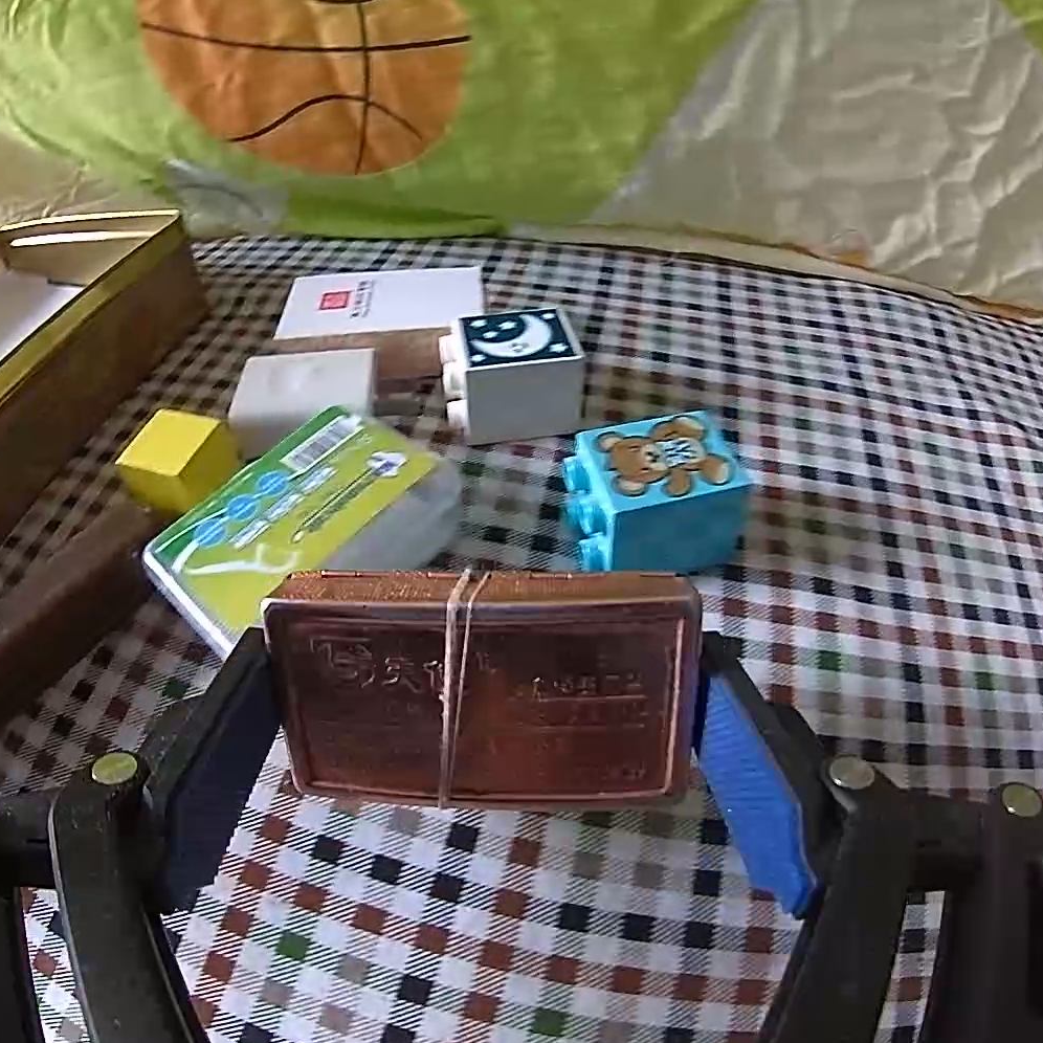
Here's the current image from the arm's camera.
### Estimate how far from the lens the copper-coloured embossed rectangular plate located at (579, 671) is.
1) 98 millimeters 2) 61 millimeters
1

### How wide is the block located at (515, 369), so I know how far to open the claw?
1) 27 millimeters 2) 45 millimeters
2

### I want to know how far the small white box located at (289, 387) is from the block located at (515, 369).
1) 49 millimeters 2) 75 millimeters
2

